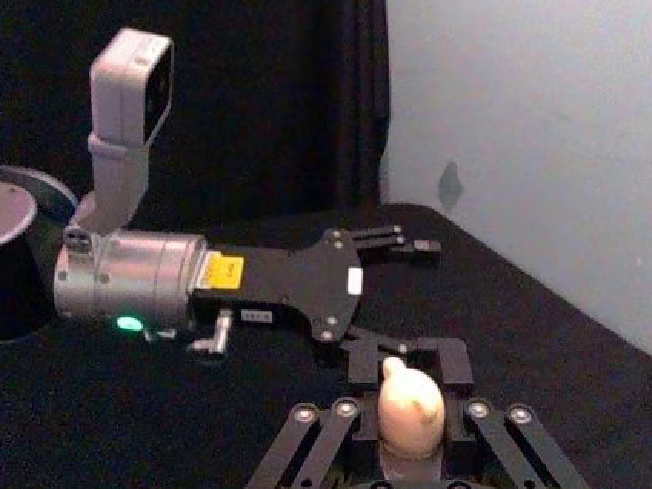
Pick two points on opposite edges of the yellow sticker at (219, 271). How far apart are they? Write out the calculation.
Physical span ~ 2.3 cm
Edges: (205, 269), (242, 276)
Apparent span = sqrt((242 - 205)**2 + (276 - 269)**2) = 38 px
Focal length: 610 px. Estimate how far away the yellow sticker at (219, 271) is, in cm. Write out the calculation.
Distance = focal length * physical span / apparent span = 610 * 2.3 / 38 = 36.9 cm
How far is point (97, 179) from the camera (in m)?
0.300
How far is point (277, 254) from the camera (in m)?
0.372
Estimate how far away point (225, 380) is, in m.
0.503
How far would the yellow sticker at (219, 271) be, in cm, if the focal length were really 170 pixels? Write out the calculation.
Distance = focal length * physical span / apparent span = 170 * 2.3 / 38 = 10.3 cm
